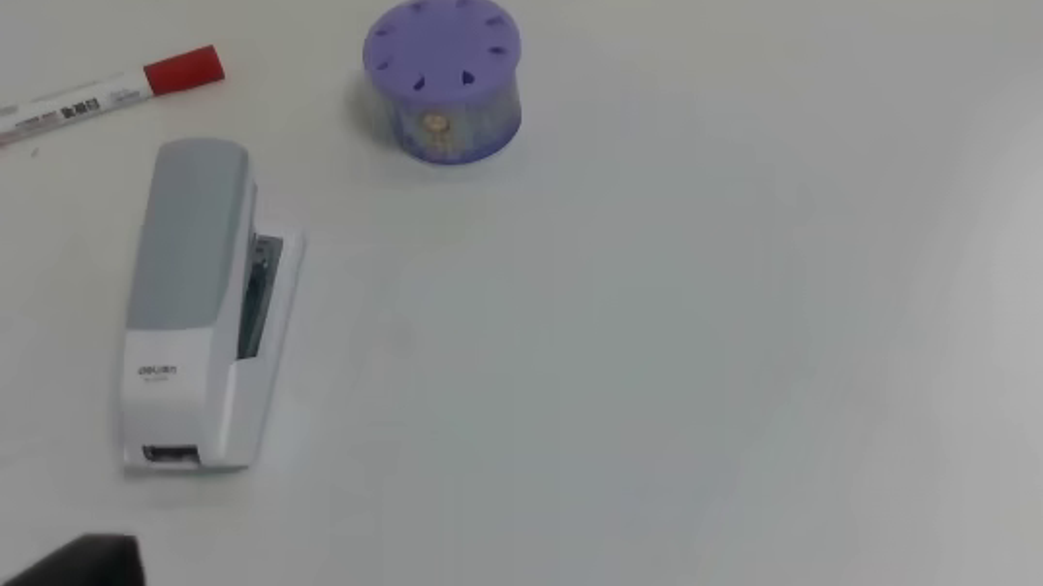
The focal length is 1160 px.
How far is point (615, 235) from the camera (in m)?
0.560
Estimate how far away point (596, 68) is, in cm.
63.2
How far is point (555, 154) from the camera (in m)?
0.595
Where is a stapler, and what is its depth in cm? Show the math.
Pixel: (214, 274)
Edge pixels: (176, 468), (240, 148)
Size in the image = sqrt((240 - 176)^2 + (468 - 148)^2) = 326 px
Actual size: about 13.5 cm
Distance from the camera = focal length * actual size / size in the image = 1160 * 13.5 / 326 = 48.0 cm
